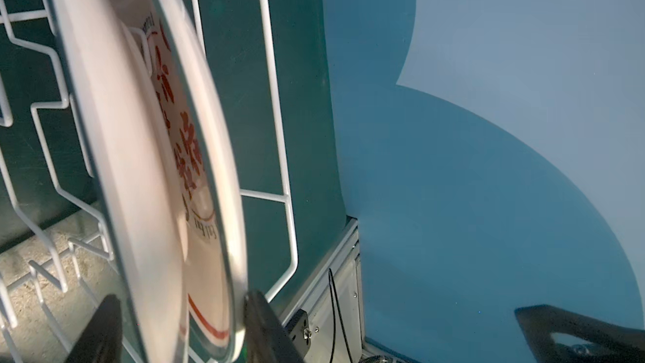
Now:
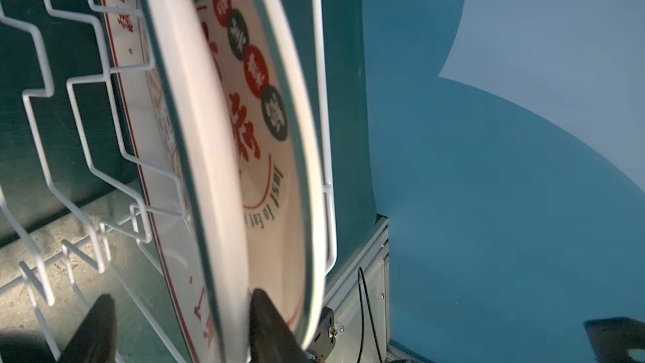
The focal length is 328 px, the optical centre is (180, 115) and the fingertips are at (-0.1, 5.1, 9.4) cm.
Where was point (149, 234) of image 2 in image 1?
[112, 252]
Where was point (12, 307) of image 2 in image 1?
out of view
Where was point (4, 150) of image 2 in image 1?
out of view
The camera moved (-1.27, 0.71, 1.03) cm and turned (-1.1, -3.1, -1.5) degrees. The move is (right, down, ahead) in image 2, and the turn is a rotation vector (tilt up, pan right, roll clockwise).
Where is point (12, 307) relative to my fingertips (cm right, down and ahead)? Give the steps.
Match in image 1: out of view, so can't triangulate
Depth ≈ 20.6 cm
Right of the camera ≈ -10.5 cm
Down from the camera ≈ 11.2 cm
Offset = (right, down, depth) - fingertips = (-10.5, 11.2, 20.6) - (-0.1, 5.1, 9.4) = (-10.4, 6.1, 11.2) cm
Is that point where the fingertips would close? no
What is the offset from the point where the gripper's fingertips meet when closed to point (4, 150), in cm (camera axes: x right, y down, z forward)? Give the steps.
Match in image 1: out of view, so can't triangulate
Depth ≈ 19.3 cm
Right of the camera ≈ -10.4 cm
Down from the camera ≈ 1.9 cm
Offset = (right, down, depth) - fingertips = (-10.4, 1.9, 19.3) - (-0.1, 5.1, 9.4) = (-10.3, -3.2, 9.9) cm
Is that point where the fingertips would close? no
